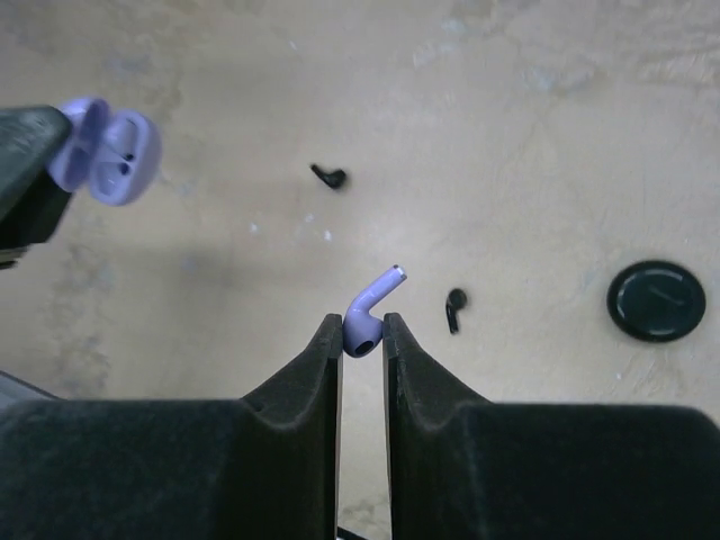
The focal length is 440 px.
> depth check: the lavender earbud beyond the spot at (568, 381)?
Nope
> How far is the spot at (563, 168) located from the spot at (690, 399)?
Between the spot at (563, 168) and the spot at (690, 399), the distance is 160 millimetres.
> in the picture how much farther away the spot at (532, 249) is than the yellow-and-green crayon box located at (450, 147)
No yellow-and-green crayon box in view, so I can't say.
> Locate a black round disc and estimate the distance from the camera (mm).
(656, 300), 249 millimetres
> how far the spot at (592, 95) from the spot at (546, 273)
The actual distance between the spot at (592, 95) and the spot at (546, 273) is close to 116 millimetres.
